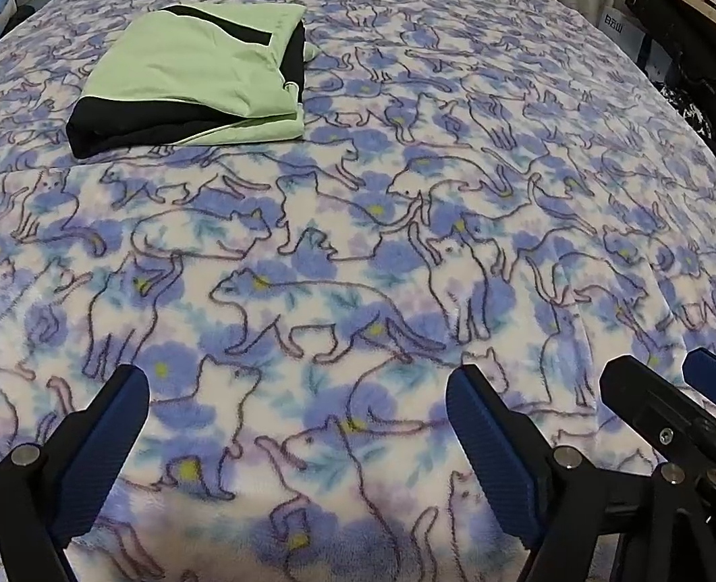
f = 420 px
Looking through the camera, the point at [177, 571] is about 6.4 inches away.
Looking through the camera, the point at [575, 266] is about 14.0 inches away.
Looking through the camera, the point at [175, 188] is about 13.6 inches away.
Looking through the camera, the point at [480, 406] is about 3.6 inches away.
